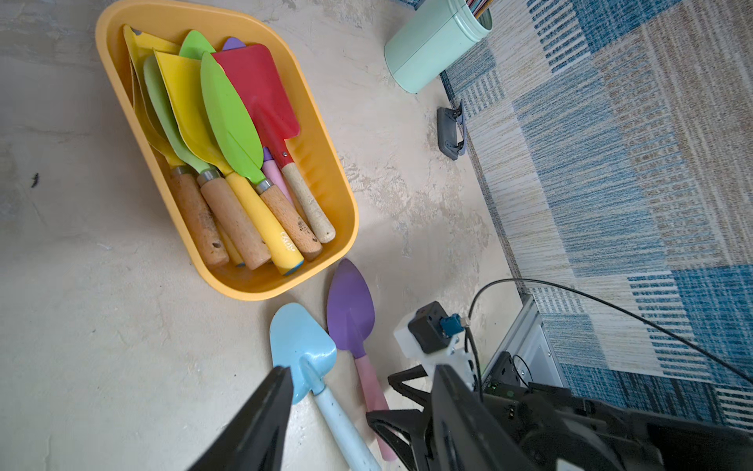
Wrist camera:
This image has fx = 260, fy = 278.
Would the yellow shovel located at (183,101) mostly fit inside a crop of the image's left half?
a) yes b) no
Answer: a) yes
When the gripper slides sideways to push the red shovel located at (260,90), which side of the gripper trails, left or right, from the camera's view?
a) left b) right
Answer: b) right
When the gripper slides sideways to push the yellow shovel located at (183,101), which side of the gripper trails, right or left, from the camera's view?
a) right b) left
Answer: a) right
If the photo were mistakenly rotated 180 degrees and then flipped left-to-right, which side of centre would the green shovel located at (231,122) be on, left or right?
a) right b) left
Answer: b) left
